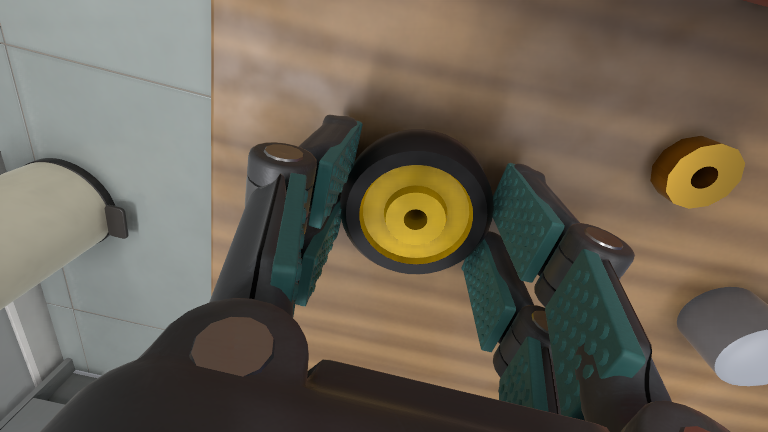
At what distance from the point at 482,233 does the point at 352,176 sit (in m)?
0.053

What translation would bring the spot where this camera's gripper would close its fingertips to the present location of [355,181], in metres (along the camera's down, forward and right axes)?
(-0.014, -0.001, -0.022)

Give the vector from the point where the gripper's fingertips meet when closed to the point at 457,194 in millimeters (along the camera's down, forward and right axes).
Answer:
(-10, 1, 15)

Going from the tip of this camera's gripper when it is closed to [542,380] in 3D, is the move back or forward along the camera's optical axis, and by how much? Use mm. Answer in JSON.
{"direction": "back", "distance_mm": 43}

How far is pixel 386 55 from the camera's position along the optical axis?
0.127m

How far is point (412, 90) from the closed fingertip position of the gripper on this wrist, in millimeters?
48

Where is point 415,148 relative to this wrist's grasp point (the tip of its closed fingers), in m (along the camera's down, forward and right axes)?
(-0.025, -0.008, -0.001)

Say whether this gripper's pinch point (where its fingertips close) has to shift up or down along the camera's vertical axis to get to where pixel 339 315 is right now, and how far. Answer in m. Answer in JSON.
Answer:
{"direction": "down", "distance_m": 0.051}

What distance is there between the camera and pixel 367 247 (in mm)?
140

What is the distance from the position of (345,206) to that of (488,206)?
52 mm

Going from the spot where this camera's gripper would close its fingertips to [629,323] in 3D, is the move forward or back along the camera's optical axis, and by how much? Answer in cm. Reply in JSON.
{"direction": "back", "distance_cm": 6.6}

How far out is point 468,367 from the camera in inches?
7.83

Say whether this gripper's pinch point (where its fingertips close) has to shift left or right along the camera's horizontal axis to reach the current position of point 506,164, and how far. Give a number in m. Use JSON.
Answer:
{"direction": "right", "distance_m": 0.037}

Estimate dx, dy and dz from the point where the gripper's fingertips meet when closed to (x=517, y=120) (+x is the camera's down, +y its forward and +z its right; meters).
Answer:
(-0.037, 0.005, 0.038)

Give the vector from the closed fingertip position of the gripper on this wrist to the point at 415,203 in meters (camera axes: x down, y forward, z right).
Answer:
(-0.006, 0.000, 0.000)

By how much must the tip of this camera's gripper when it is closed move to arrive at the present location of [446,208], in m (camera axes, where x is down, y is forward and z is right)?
(-0.005, 0.004, 0.011)

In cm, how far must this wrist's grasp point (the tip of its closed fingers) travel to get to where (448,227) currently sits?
1.6

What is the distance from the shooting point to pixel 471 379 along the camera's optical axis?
0.203m

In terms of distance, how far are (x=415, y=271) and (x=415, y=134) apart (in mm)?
54

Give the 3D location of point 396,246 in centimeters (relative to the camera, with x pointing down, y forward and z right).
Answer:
(1.2, 14.3, 0.5)
